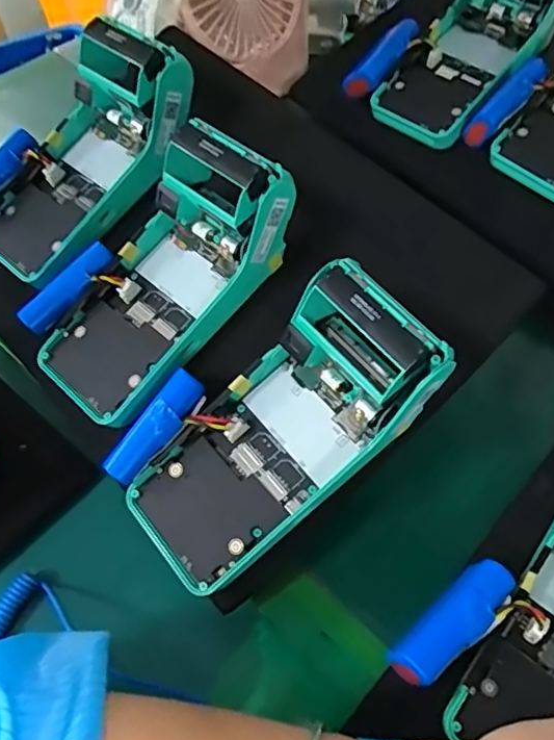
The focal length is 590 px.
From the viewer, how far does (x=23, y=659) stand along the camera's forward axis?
219 millimetres

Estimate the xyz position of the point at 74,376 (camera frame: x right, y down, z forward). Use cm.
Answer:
(-12.2, 0.4, 35.3)

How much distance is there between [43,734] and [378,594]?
20.2cm

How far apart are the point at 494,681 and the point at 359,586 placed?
88mm

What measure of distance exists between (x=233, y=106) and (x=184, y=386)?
23.0 cm

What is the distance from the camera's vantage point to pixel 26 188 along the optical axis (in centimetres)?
39.2

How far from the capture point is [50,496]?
0.36 metres

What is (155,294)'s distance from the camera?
1.162 feet

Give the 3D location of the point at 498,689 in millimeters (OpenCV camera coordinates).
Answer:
(103, 149, 269)

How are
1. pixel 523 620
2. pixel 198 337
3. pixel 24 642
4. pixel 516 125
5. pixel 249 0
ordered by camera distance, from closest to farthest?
pixel 24 642 → pixel 523 620 → pixel 198 337 → pixel 516 125 → pixel 249 0

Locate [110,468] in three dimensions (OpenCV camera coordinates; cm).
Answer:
(-8.5, 5.1, 30.0)

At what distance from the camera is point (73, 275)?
348 mm

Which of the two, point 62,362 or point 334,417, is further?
point 62,362

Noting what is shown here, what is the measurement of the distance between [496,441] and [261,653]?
18.4 cm

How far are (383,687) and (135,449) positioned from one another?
174mm

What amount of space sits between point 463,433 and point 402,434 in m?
0.06

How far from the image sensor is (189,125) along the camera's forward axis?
32.8 centimetres

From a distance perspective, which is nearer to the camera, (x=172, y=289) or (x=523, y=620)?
(x=523, y=620)

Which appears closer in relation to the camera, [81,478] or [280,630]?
[280,630]

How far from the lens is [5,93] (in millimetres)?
541

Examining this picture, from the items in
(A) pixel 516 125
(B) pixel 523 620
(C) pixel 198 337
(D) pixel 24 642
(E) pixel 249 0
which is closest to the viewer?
(D) pixel 24 642

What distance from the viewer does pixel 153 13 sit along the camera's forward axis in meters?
0.48

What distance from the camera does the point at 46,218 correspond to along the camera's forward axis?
0.39m
